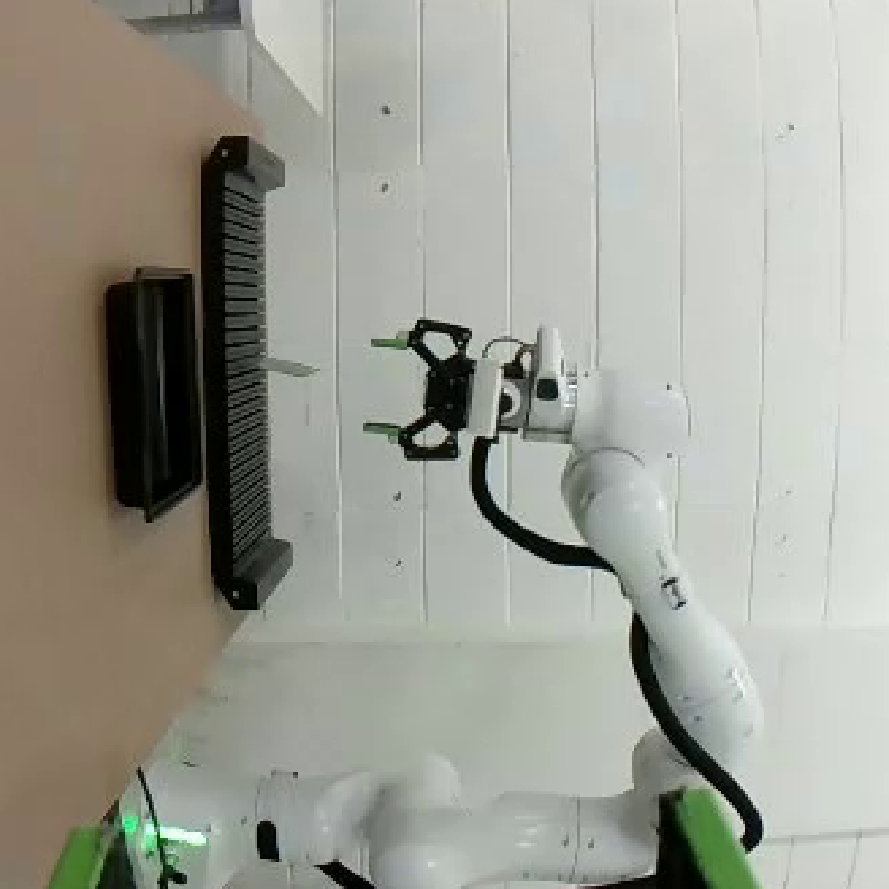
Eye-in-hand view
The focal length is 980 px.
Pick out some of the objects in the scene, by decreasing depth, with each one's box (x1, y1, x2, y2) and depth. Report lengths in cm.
black slotted rack: [201, 136, 293, 610], 103.5 cm
black plastic tray: [106, 268, 203, 520], 73.7 cm

